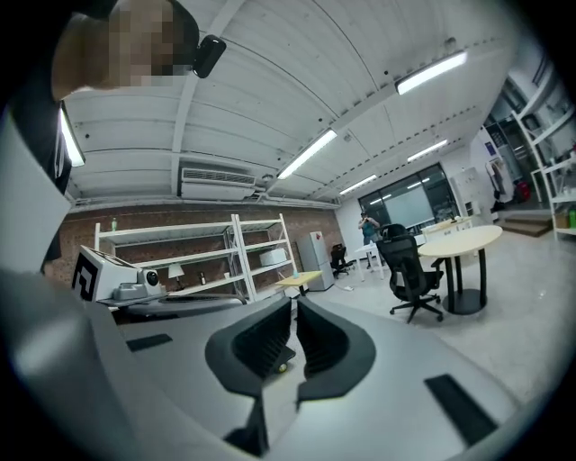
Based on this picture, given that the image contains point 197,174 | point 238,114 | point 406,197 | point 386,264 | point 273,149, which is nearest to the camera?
point 238,114

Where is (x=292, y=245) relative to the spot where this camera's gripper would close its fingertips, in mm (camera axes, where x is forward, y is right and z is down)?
(3667, 10, 323)

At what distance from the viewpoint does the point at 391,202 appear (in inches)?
180.85

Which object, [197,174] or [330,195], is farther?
[330,195]

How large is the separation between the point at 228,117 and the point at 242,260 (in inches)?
79.51

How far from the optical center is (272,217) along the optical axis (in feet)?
11.701

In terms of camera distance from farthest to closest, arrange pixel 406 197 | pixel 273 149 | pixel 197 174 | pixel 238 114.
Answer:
pixel 406 197 → pixel 273 149 → pixel 197 174 → pixel 238 114

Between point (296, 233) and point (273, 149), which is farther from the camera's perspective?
point (296, 233)

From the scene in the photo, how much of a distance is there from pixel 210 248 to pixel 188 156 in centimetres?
160.8

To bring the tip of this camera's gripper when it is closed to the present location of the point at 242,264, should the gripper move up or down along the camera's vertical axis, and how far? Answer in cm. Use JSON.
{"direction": "down", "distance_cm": 45.0}

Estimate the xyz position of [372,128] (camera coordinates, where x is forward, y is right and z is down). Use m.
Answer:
(2.032, 1.535, -2.010)

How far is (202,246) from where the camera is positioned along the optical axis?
2.216 m

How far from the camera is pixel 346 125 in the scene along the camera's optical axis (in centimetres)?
165.4

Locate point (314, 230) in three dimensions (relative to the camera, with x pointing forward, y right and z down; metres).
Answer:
(4.646, 0.750, -0.034)

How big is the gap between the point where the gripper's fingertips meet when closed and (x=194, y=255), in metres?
1.984

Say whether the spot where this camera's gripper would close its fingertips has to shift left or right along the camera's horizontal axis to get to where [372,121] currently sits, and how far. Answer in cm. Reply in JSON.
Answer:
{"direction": "right", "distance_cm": 144.6}

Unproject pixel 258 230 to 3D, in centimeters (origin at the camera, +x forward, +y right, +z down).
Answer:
(313.8, -80.2, -2.3)

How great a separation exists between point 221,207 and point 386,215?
18.542ft

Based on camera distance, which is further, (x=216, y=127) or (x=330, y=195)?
(x=330, y=195)

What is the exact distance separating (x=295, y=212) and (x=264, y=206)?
115.2 centimetres

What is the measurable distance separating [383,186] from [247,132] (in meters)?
5.281

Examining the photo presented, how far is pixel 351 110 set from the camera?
1538 millimetres

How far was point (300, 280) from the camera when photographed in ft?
6.715

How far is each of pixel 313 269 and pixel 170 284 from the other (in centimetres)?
306.8

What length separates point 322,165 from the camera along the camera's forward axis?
304.3cm

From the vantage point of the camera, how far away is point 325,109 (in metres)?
1.530

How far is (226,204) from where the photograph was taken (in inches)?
109.58
